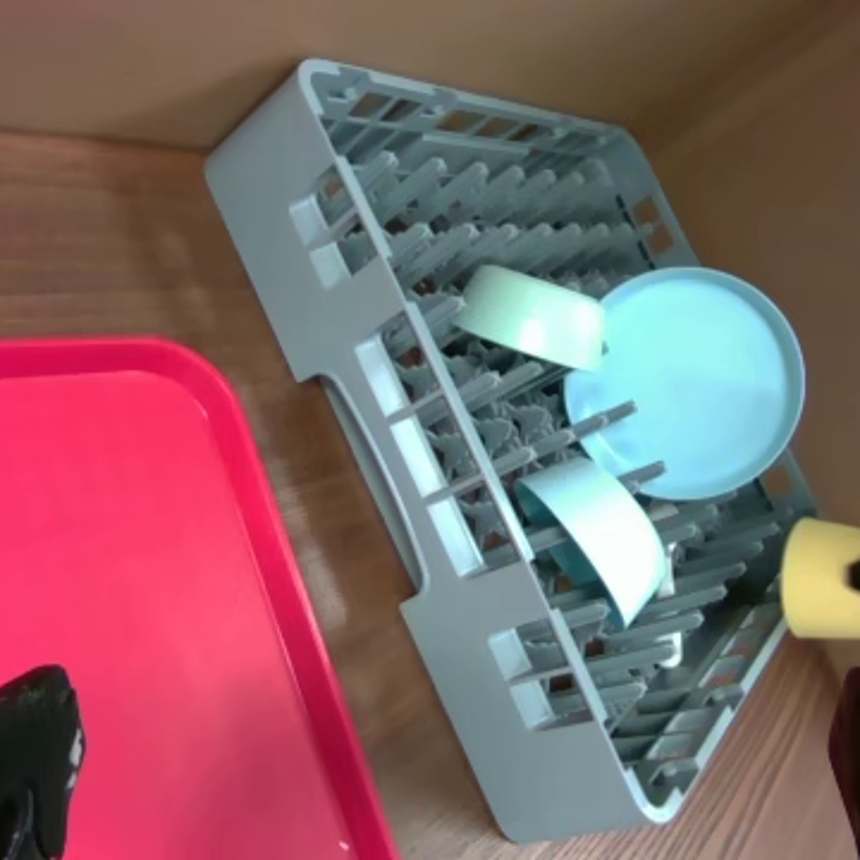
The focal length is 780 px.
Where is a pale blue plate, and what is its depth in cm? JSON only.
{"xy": [703, 359], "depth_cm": 61.9}
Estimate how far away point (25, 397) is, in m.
0.36
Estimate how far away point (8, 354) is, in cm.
35.2
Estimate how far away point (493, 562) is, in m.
0.45
